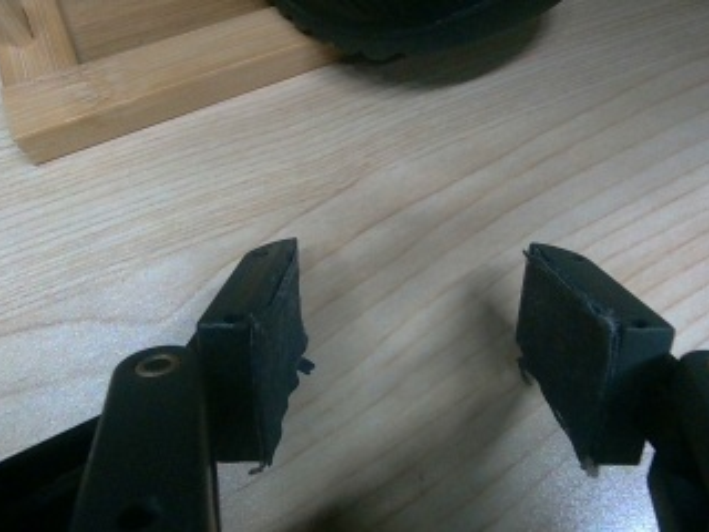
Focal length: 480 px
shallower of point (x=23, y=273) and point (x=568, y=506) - Point (x=568, y=506)
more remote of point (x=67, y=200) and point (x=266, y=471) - Point (x=67, y=200)
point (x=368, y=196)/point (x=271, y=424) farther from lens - Point (x=368, y=196)
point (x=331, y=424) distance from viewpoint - 3.9 inches
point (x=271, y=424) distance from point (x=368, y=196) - 2.7 inches
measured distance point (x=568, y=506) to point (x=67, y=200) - 5.4 inches
